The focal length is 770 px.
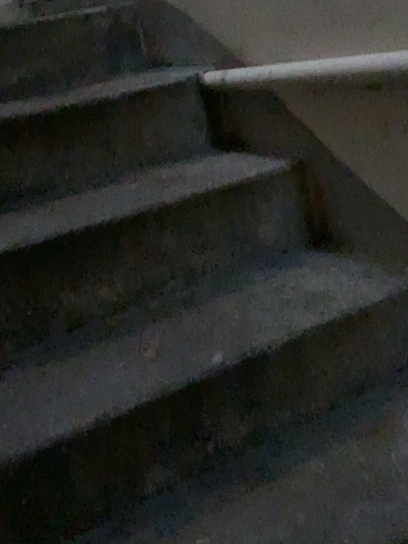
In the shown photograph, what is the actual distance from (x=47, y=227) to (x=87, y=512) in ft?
1.68

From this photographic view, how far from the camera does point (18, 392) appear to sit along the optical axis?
3.91 ft

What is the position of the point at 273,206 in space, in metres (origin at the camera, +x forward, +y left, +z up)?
(1.58, -0.14, 0.13)

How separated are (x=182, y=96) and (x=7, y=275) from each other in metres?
0.68

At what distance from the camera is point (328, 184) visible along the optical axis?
1.59m

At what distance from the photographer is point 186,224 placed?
1487mm

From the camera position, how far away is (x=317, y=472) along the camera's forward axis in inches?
46.3

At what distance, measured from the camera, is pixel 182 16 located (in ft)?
6.13

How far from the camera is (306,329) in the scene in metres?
1.27

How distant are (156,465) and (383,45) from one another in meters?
0.78

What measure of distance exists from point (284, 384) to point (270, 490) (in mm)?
184

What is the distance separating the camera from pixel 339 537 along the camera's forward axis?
1.03 metres

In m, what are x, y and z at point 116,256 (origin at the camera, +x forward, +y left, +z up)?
(1.42, 0.16, 0.03)

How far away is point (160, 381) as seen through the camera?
1170 millimetres

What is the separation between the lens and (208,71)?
1709mm

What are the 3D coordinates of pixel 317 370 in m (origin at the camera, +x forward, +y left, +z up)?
(1.30, -0.19, -0.16)
